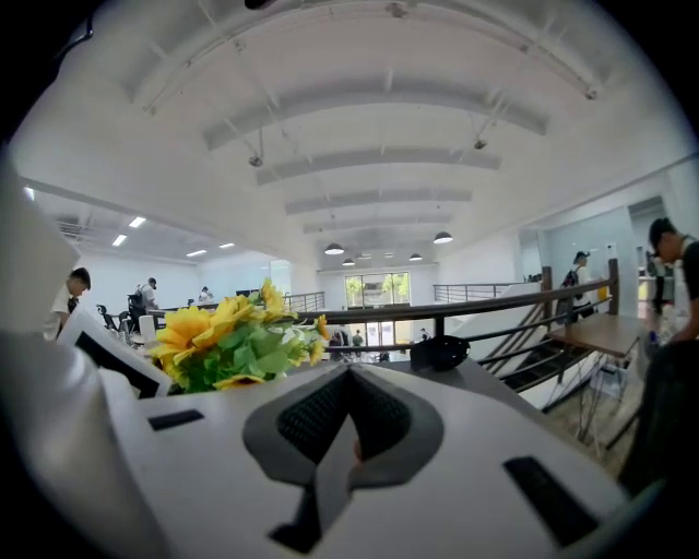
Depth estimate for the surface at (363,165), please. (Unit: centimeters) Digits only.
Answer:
278.2
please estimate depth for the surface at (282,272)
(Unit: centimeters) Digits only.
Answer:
516.0
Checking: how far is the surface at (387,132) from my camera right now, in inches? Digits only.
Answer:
85.2
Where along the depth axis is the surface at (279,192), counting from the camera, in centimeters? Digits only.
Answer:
335.5
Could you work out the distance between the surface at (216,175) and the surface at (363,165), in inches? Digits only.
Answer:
104.3
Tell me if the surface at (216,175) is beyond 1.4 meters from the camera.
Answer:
yep
